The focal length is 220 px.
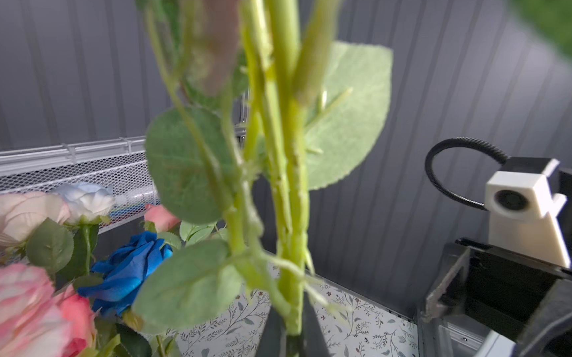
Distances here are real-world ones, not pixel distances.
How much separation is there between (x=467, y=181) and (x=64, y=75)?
0.911 m

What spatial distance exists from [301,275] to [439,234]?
743 mm

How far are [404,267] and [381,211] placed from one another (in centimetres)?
19.4

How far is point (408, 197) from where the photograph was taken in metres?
0.669

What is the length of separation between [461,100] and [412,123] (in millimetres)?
117

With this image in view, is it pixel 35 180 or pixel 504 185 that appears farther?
pixel 35 180

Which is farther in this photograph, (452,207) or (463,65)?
(452,207)

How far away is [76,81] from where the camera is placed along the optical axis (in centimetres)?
41.5

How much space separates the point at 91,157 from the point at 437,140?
31.86 inches

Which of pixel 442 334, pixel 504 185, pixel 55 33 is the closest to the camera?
pixel 504 185

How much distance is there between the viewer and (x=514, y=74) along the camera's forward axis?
49.9 cm

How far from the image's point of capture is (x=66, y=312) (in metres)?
0.165

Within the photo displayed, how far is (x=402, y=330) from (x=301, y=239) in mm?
801

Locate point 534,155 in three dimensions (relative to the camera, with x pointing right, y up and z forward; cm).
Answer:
(59.4, 5.2, 51.9)

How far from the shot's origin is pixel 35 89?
0.374 m

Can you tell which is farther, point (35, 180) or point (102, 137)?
point (102, 137)

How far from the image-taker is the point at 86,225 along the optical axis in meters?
0.315

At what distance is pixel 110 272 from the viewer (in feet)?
0.597

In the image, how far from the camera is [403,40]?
1.887ft

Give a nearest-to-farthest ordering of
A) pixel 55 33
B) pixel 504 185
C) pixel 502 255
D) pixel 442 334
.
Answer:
pixel 504 185, pixel 502 255, pixel 55 33, pixel 442 334

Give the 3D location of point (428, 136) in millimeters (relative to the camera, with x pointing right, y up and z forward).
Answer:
(392, 107, 605)

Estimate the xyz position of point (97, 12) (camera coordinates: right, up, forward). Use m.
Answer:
(-0.346, 0.285, 0.416)

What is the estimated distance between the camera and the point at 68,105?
41.3 centimetres
